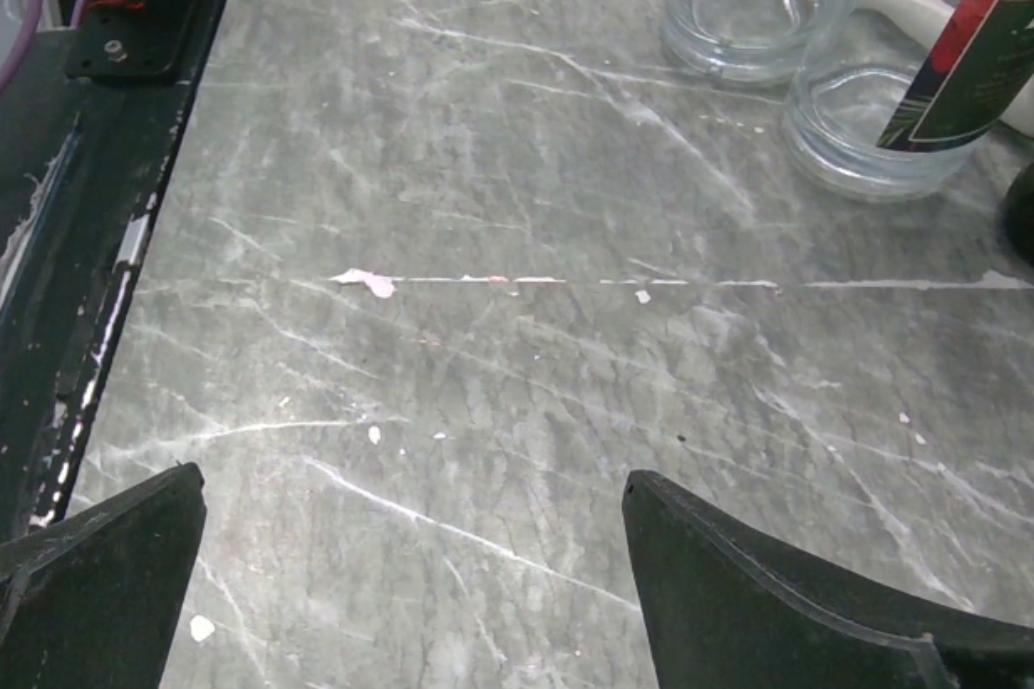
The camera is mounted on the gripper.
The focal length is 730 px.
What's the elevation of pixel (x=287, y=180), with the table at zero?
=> It's 0.0 centimeters up.
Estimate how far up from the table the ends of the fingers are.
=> The tips are 15.1 centimeters up.
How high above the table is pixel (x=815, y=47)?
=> Its height is 2.4 centimeters.
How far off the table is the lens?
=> The camera is at 29.2 centimeters.
